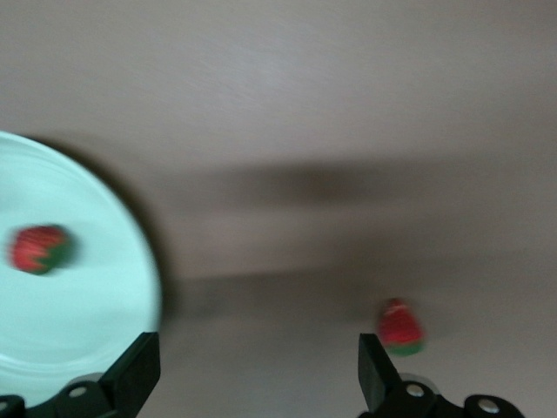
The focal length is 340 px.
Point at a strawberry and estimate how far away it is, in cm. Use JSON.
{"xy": [39, 247], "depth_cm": 20.8}
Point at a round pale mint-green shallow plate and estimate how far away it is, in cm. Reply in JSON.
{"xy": [70, 320], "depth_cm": 24.6}
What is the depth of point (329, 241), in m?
0.23
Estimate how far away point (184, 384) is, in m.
0.26
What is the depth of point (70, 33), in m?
0.20
